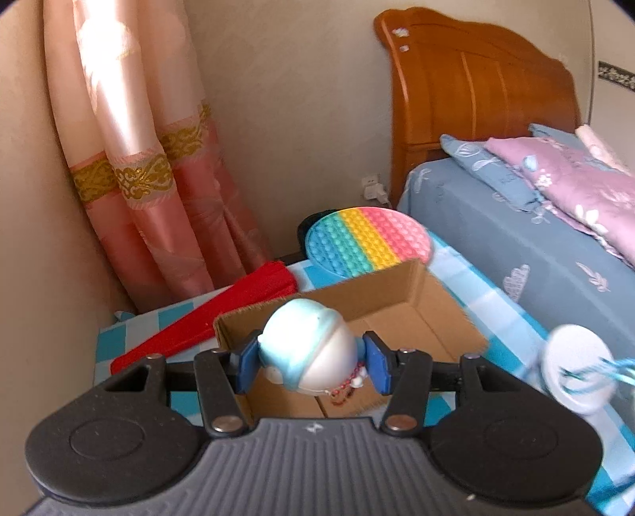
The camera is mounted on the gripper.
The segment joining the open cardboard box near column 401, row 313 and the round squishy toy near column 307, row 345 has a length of 25.5 centimeters.
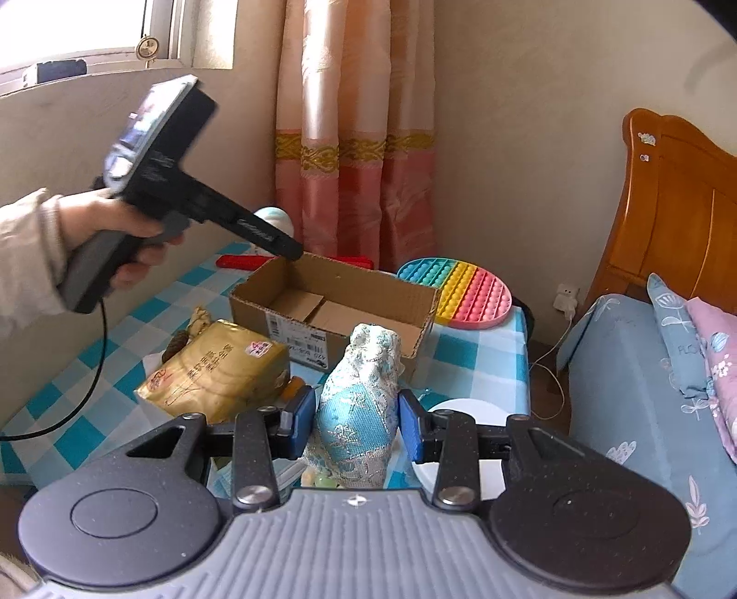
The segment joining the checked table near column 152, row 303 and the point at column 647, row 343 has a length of 110.9 centimeters.
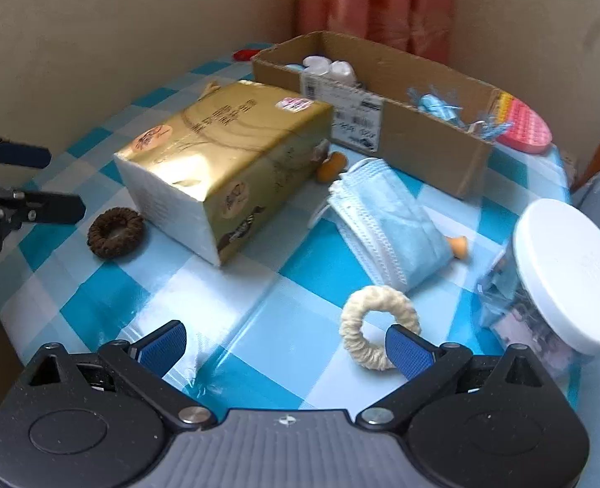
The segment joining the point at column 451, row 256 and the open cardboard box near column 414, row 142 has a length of 9.9 centimeters.
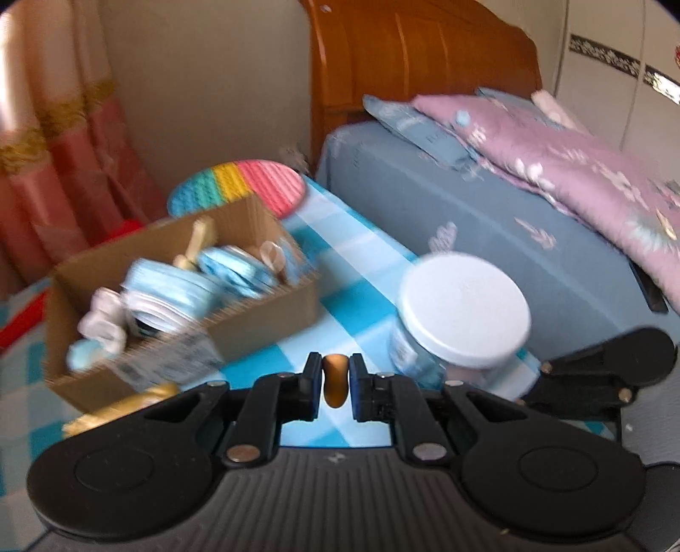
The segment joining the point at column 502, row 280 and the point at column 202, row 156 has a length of 107.2 centimeters.
